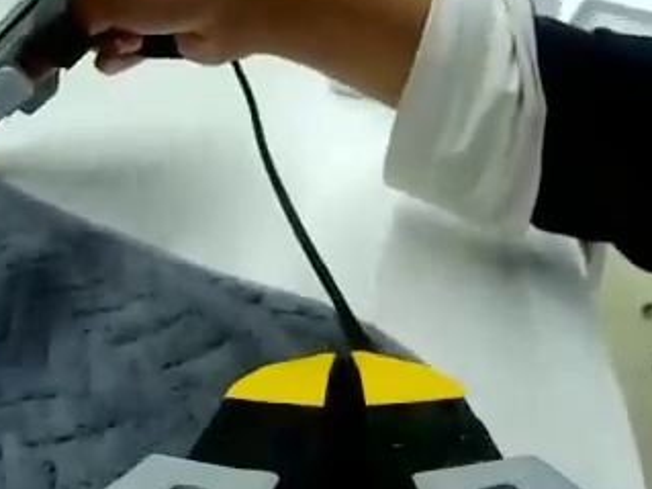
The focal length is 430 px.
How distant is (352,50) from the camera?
16.5cm

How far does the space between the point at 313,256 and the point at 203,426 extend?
0.09 meters

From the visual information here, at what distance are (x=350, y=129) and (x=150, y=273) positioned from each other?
22.2 centimetres

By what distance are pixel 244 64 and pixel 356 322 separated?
1.300ft

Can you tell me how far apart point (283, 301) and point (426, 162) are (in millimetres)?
80

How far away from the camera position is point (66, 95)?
28.7cm

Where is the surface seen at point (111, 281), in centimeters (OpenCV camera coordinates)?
(-7.8, 1.6, 14.6)

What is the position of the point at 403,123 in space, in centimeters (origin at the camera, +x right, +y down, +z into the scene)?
(3.0, -4.7, 16.3)

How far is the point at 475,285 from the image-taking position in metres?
0.19

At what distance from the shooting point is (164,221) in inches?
7.29

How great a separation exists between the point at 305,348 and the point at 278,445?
0.211 ft

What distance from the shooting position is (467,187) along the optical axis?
0.576ft

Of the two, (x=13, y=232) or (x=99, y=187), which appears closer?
(x=13, y=232)

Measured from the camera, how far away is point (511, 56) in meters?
0.15

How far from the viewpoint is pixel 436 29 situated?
14.4 centimetres

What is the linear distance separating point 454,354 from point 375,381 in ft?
0.21

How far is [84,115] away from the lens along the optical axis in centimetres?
26.2

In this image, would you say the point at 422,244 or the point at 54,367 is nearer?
the point at 54,367

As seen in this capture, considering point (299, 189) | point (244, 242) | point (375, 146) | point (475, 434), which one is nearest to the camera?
point (475, 434)

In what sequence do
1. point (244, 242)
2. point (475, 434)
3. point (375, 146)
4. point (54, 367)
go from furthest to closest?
point (375, 146) → point (244, 242) → point (54, 367) → point (475, 434)

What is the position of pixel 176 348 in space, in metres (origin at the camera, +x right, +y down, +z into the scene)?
(-0.047, 0.034, 0.130)

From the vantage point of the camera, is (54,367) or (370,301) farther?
(370,301)

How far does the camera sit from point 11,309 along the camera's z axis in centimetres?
12.1
